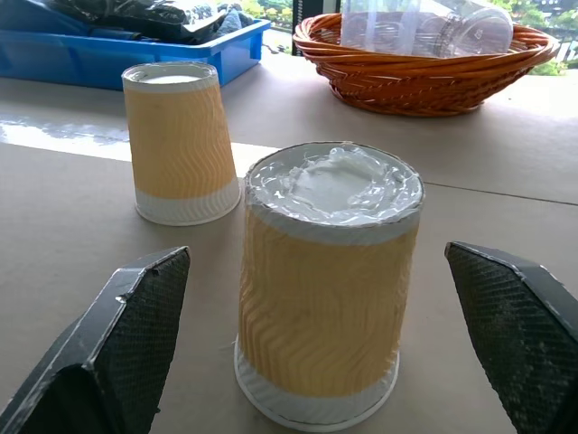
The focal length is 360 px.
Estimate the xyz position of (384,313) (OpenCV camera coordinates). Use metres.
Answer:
(0.031, 0.030, 0.109)

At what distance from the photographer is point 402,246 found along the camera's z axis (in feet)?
0.338

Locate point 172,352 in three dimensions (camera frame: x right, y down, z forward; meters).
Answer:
(-0.027, 0.033, 0.085)

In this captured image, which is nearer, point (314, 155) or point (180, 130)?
point (314, 155)

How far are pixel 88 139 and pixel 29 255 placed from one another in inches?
6.42

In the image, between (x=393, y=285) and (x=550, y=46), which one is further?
(x=550, y=46)

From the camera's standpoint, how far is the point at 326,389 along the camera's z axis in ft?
0.378

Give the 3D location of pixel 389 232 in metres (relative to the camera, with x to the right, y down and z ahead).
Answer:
(0.029, 0.004, 0.098)

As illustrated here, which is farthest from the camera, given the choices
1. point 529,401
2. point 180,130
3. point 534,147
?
point 534,147

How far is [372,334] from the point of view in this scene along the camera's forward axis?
0.362ft

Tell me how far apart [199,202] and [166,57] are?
25.3cm

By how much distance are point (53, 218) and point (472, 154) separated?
31.9cm

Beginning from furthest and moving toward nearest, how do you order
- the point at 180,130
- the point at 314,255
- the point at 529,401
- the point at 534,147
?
the point at 534,147 > the point at 180,130 > the point at 314,255 > the point at 529,401

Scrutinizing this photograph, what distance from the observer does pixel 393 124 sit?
0.353 m

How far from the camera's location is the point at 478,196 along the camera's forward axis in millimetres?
244

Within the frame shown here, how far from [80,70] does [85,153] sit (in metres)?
0.206

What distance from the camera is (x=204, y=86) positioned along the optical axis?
194 mm

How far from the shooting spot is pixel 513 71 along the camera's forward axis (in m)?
0.336

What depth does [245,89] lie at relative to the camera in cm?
44.6

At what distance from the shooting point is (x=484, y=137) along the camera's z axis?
329 millimetres

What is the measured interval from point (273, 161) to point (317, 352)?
60 mm

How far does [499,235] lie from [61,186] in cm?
29.0

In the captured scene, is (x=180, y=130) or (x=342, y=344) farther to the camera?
(x=180, y=130)
